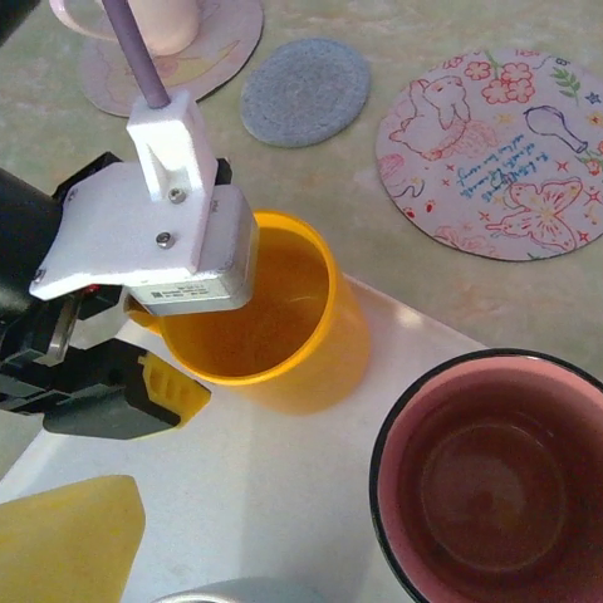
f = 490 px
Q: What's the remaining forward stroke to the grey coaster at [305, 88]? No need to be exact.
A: 35 centimeters in the pointing direction.
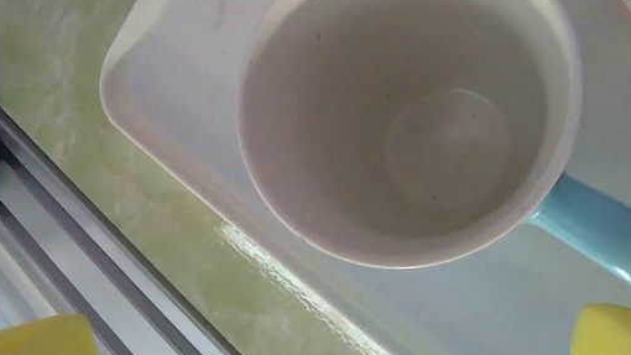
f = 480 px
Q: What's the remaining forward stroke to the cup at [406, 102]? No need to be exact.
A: 12 centimeters in the pointing direction.
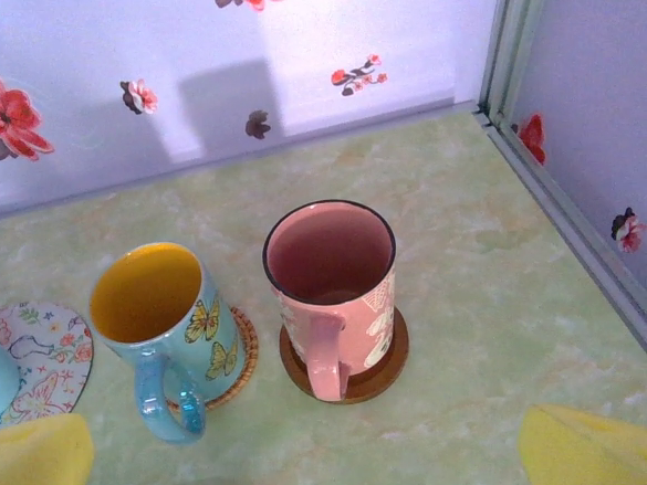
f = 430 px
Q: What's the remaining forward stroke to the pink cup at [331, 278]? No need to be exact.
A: 26 centimeters in the pointing direction.
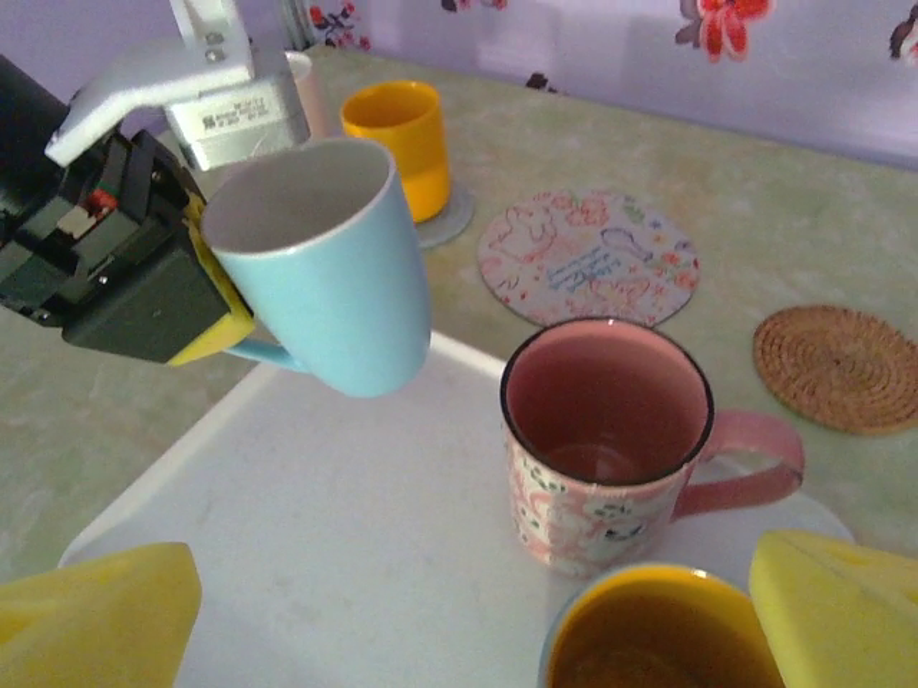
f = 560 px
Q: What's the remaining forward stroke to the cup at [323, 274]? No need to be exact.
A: 13 centimeters in the pointing direction.
